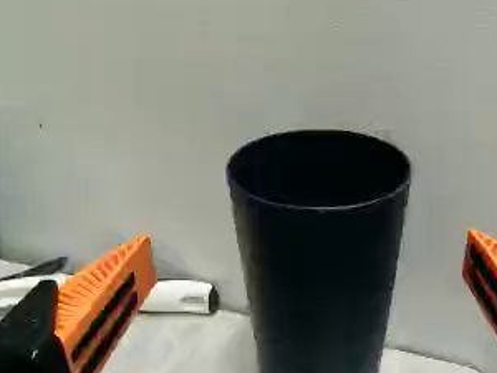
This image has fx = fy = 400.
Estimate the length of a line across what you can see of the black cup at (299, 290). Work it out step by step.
Physical span ≈ 6.9 cm
Edges: (247, 290), (391, 290)
Apparent span = 391 - 247 = 144 px
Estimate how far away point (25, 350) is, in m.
0.102
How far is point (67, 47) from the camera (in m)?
0.276
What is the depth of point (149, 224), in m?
0.317
